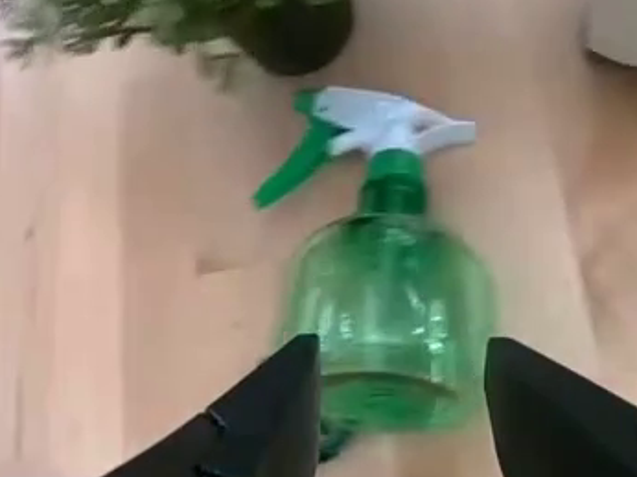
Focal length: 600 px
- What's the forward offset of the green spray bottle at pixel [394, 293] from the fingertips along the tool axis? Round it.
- 9 centimeters
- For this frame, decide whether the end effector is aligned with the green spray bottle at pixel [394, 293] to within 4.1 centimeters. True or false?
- true
